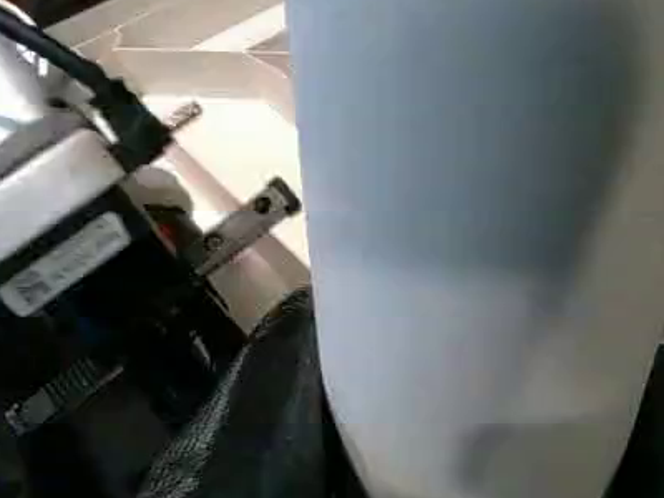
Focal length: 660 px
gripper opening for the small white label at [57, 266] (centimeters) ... 1.0
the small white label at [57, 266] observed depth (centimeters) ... 16.9
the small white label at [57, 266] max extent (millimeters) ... 35
